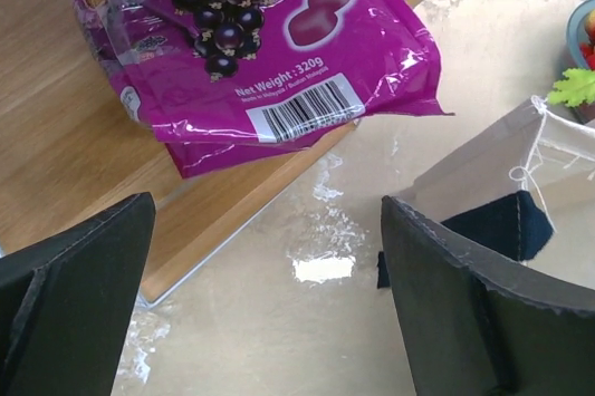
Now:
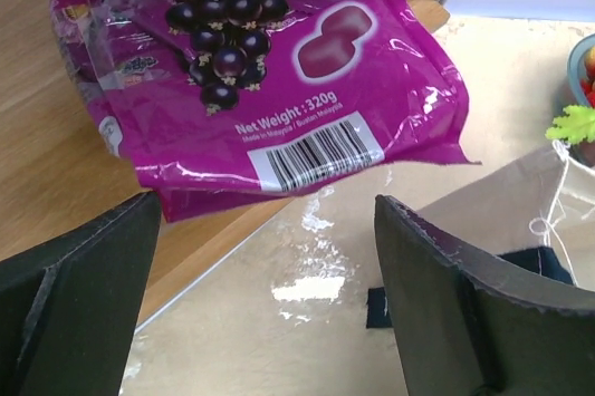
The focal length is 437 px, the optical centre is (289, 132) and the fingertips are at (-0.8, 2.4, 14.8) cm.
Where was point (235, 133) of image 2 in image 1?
[235, 96]
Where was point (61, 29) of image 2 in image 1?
[83, 16]
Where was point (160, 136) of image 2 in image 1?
[171, 100]
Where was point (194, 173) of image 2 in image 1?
[202, 129]
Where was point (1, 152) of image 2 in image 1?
[38, 127]
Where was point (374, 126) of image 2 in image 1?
[356, 84]
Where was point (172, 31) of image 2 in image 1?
[178, 12]
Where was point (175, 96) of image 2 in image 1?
[183, 67]
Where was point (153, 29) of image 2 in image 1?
[161, 12]
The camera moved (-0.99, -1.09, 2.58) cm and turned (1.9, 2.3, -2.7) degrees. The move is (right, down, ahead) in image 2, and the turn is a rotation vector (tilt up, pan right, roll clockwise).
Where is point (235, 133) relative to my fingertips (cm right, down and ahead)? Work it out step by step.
Match in image 1: (235, 96)
Lens distortion: small
With the camera's turn undone = (235, 96) rotated by (-1.9, -2.3, 2.7) degrees = (219, 107)
Disparity in y = 107 - 133 = -26 px
Pixels from centre = 107 - 132 = -25 px
Depth = (focal length · move down - pixels from centre · move ahead) / disparity = (437 · (-1.09) - (-25) · 2.58) / (-26) = (-476.33 - (-64.5)) / (-26) = -411.83 / (-26) = 15.8 cm
Right of the camera = (x - centre x) · depth / focal length = (235 - 289) · 15.8 / 437 = -2.0 cm
Down from the camera = (y - centre y) · depth / focal length = (133 - 132) · 15.8 / 437 = 0.0 cm
From the fingertips = (right, down, depth) - fingertips = (-2.0, 0.0, 15.8) - (-0.8, 2.4, 14.8) = (-1.2, -2.4, 1.0) cm
Would closing now pinch that exact spot? no
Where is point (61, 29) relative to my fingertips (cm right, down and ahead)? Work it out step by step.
Match in image 1: (83, 16)
Lens distortion: small
With the camera's turn undone = (83, 16) rotated by (-1.9, -2.3, 2.7) degrees = (69, 19)
Disparity in y = 19 - 29 = -10 px
Pixels from centre = 19 - 132 = -113 px
Depth = (focal length · move down - pixels from centre · move ahead) / disparity = (437 · (-1.09) - (-113) · 2.58) / (-10) = (-476.33 - (-291.54)) / (-10) = -184.79 / (-10) = 18.5 cm
Right of the camera = (x - centre x) · depth / focal length = (61 - 289) · 18.5 / 437 = -9.7 cm
Down from the camera = (y - centre y) · depth / focal length = (29 - 132) · 18.5 / 437 = -4.4 cm
From the fingertips = (right, down, depth) - fingertips = (-9.7, -4.4, 18.5) - (-0.8, 2.4, 14.8) = (-8.9, -6.8, 3.7) cm
Would closing now pinch that exact spot? no
